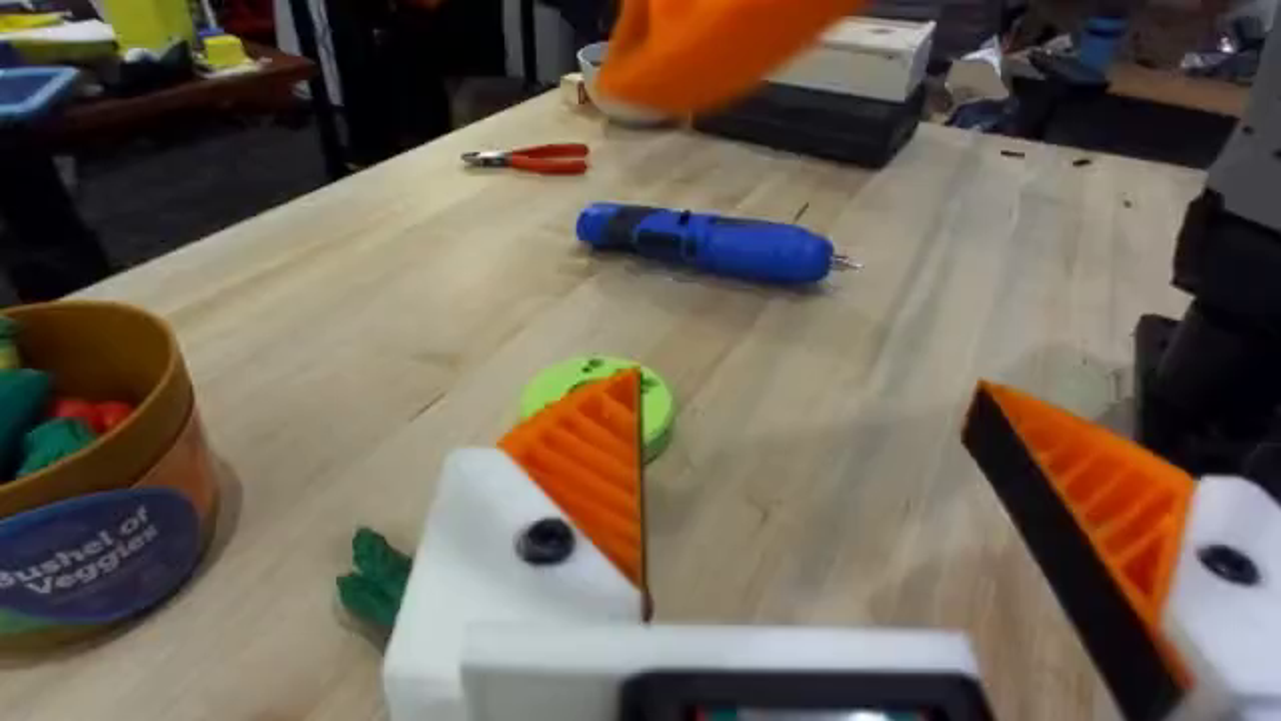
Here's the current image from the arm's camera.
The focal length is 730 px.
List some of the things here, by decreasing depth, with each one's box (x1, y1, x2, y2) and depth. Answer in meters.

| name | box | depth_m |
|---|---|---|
| red handled pliers | [462, 144, 588, 174] | 0.762 |
| blue electric screwdriver | [576, 202, 861, 284] | 0.552 |
| light green round disc | [520, 354, 675, 463] | 0.434 |
| red toy vegetable | [94, 401, 134, 433] | 0.352 |
| red toy vegetable | [50, 397, 98, 431] | 0.332 |
| green toy vegetable | [336, 529, 412, 631] | 0.320 |
| green toy vegetable | [18, 419, 96, 477] | 0.295 |

